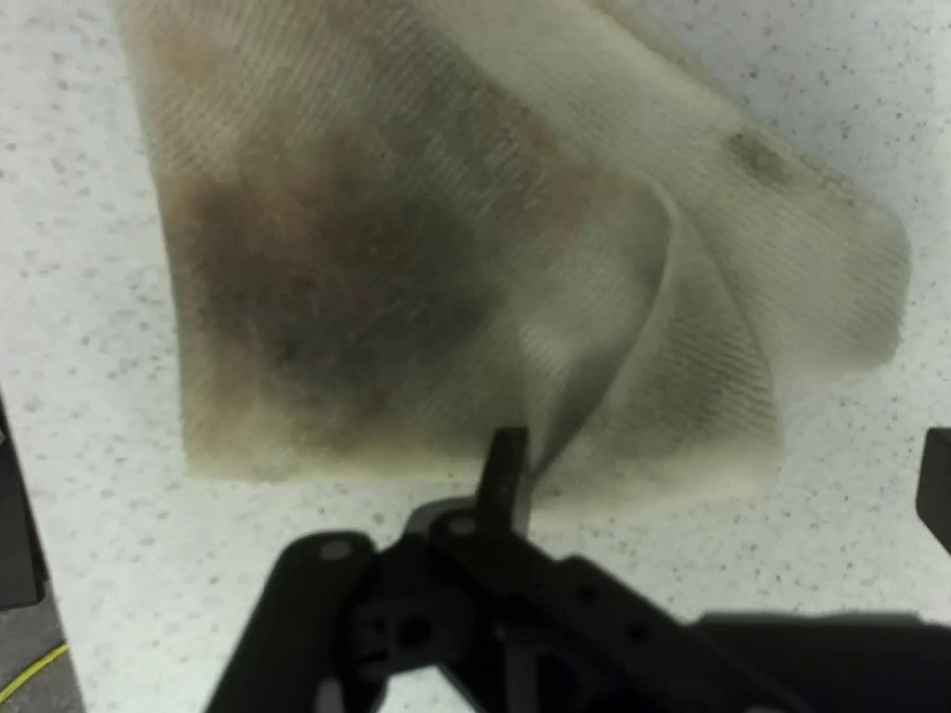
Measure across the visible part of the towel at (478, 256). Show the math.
Real size ~ 16.8 cm
Edge pixels: (168, 256), (907, 256)
Size in the image = 907 - 168 = 739 px
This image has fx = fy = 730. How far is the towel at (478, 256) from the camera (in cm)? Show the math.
Depth = focal length * real size / size in the image = 730 * 16.8 / 739 = 16.6 cm
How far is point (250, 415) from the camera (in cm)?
14.8
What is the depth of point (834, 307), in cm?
17.8
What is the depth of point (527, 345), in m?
0.16
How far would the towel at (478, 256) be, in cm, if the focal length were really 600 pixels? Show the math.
Depth = focal length * real size / size in the image = 600 * 16.8 / 739 = 13.6 cm
